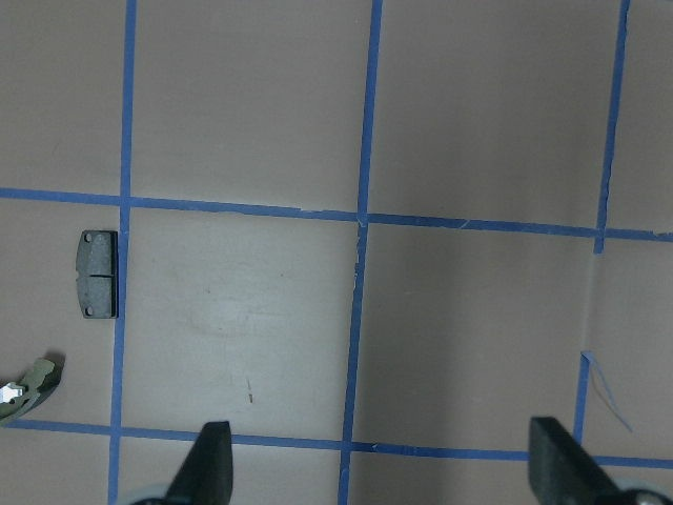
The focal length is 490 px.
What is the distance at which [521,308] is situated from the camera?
1.640ft

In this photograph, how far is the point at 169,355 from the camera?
1.640ft

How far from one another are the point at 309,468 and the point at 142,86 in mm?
423

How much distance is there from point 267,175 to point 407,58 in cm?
18.0

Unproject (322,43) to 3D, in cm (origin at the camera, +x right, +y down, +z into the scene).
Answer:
(-1.7, -20.7, 47.9)

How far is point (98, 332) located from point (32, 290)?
79 millimetres

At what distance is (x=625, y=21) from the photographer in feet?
1.573

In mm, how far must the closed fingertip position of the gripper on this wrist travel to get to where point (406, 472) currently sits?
395

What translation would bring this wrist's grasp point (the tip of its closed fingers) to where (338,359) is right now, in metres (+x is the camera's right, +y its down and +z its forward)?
(-0.014, 0.050, 0.342)

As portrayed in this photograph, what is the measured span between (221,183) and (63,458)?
331 millimetres

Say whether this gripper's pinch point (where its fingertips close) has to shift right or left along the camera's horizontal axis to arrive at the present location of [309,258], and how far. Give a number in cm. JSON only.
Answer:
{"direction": "left", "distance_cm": 4.2}

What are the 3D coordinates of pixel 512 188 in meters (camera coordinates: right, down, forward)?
(0.174, -0.066, 0.491)

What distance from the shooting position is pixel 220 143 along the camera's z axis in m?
0.485

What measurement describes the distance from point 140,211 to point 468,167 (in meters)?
0.332

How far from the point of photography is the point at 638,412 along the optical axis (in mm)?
509

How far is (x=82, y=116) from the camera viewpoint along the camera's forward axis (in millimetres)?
482

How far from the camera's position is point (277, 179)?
48.8cm

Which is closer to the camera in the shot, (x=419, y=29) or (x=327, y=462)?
(x=419, y=29)

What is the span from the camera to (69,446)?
0.506m

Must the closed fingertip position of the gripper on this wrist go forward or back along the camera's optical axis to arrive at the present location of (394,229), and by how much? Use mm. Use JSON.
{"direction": "forward", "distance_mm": 333}

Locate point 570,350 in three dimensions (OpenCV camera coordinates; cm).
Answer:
(23.9, 10.0, 50.3)

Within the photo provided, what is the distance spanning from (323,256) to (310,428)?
0.592 ft

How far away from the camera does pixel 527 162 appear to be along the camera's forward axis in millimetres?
489
